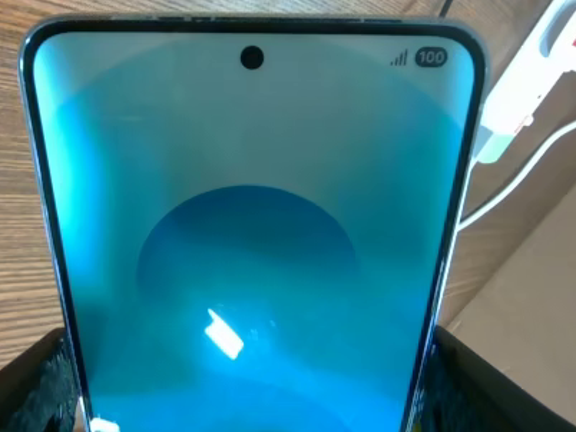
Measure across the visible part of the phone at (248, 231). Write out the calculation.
Real span ≈ 7.1 cm
Edge pixels: (48, 231), (453, 231)
Span in pixels = 453 - 48 = 405 px
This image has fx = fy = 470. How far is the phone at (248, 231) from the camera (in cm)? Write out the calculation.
Distance from the camera = focal length * real span / span in pixels = 470 * 7.1 / 405 = 8.2 cm
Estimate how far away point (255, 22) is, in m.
0.069
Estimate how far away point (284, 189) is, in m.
0.079
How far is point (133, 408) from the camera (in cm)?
9.9
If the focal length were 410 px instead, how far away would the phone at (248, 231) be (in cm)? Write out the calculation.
Distance from the camera = focal length * real span / span in pixels = 410 * 7.1 / 405 = 7.2 cm
